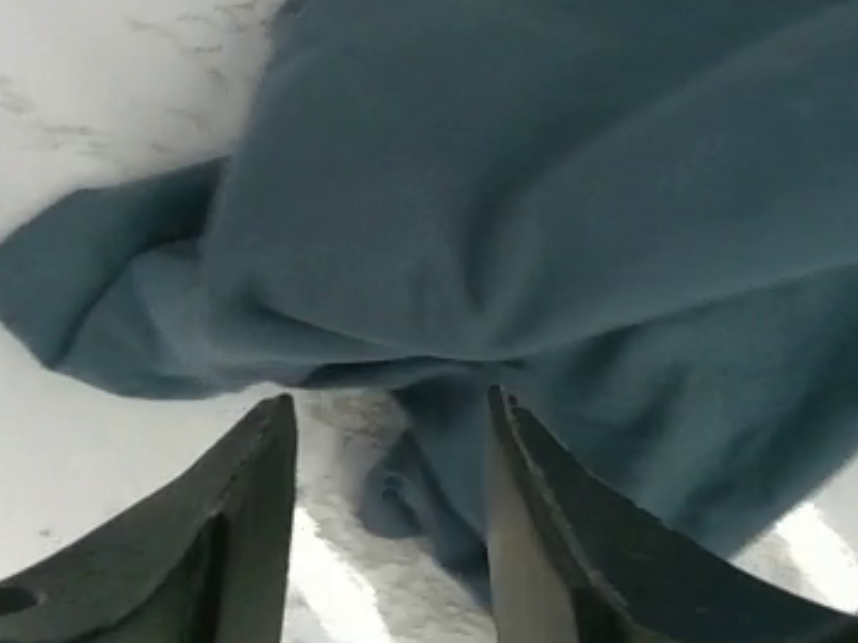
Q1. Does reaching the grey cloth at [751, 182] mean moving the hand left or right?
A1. right

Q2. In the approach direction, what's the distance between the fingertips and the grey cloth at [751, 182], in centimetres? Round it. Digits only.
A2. 9

